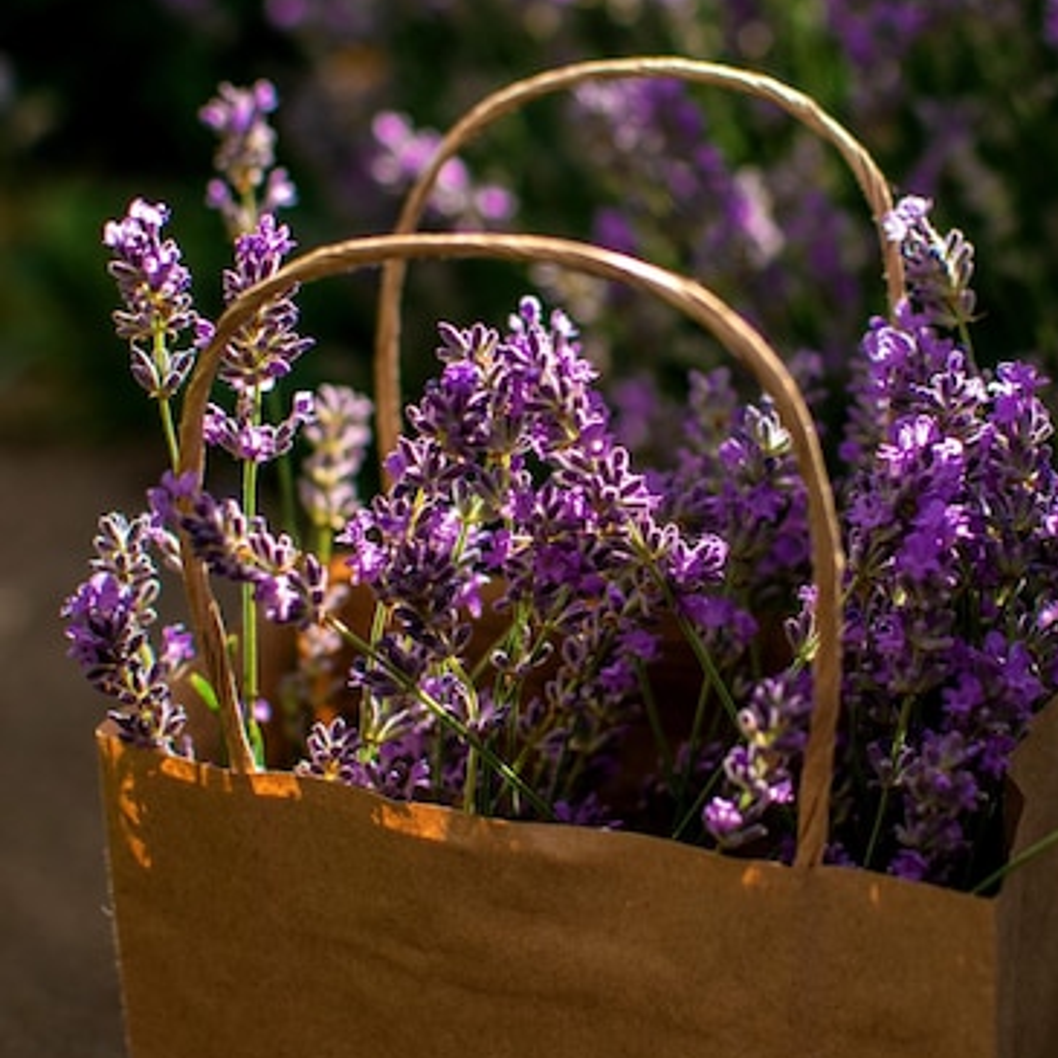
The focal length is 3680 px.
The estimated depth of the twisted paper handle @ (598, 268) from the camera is 77.8 centimeters.
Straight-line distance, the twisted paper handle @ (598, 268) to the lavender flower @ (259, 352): 9.9 centimeters.
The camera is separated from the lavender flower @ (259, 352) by 83.8 centimeters.
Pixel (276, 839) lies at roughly 83.6 centimeters from the camera.
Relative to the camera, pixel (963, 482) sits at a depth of 83.1 centimeters.
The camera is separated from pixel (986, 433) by 82.9 centimeters.
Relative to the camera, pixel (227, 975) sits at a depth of 85.3 centimeters.
